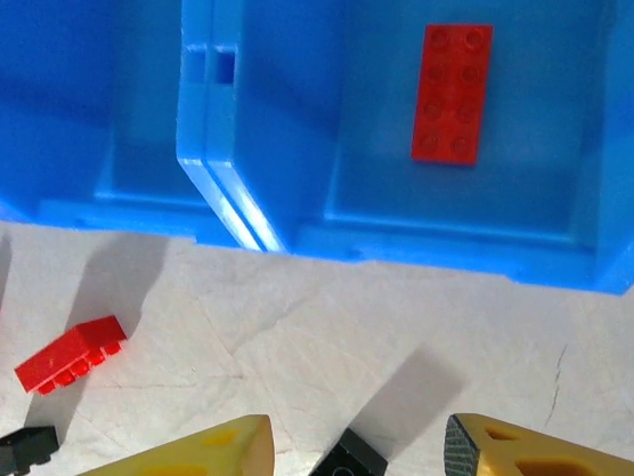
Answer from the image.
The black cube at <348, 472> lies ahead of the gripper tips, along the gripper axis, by 10.6 cm.
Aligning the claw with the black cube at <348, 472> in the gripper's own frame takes 0.4 cm to the left and 13.8 cm down.
